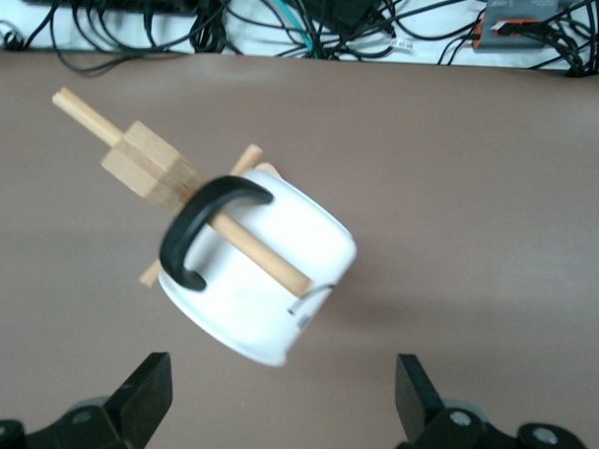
From where this photo was taken, how far away is the surface at (153, 63)? 21.6 in.
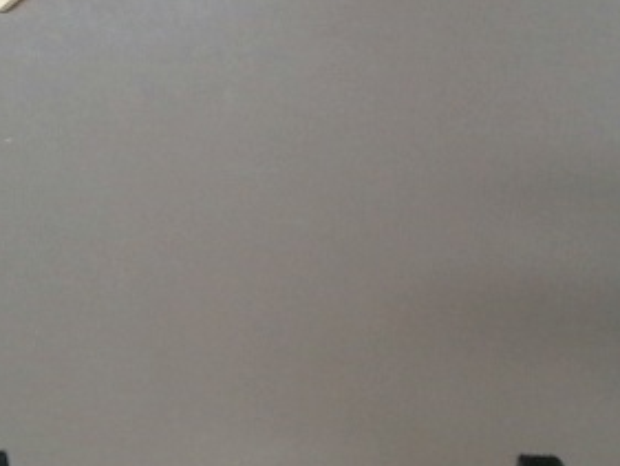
From where this photo was taken, how far away is the surface at (268, 89)? 23.8 in.
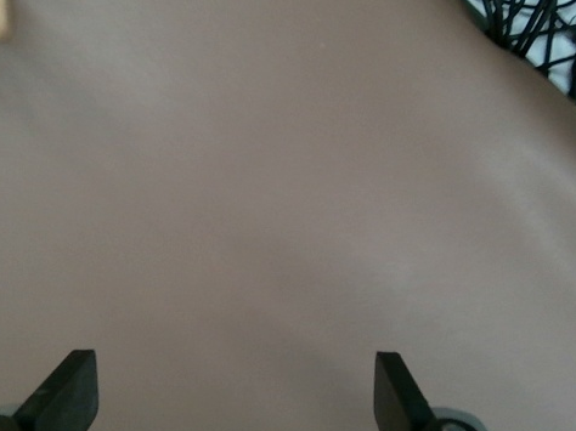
From where this photo was taken, how far away is the surface at (191, 274)? 16.3 in.
